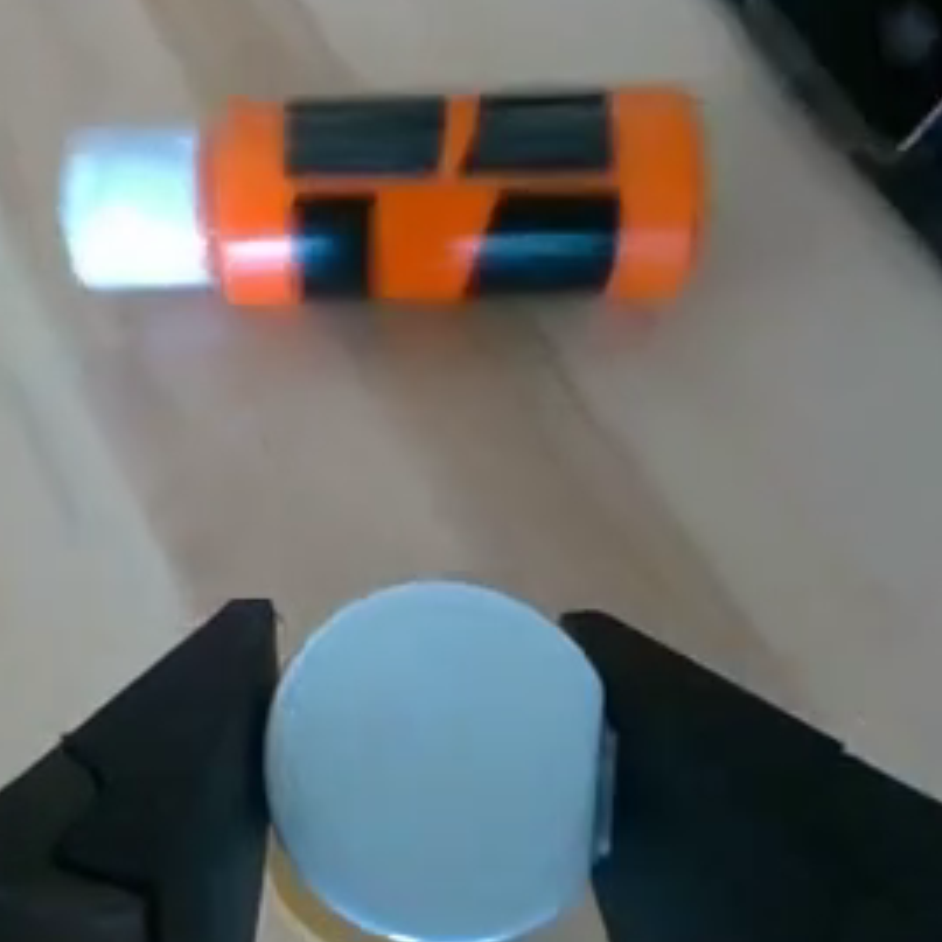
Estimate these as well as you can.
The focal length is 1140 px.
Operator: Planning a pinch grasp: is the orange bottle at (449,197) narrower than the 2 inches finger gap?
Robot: yes
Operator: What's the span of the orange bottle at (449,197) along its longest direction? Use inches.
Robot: 3.9
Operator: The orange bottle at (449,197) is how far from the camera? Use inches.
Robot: 6.7
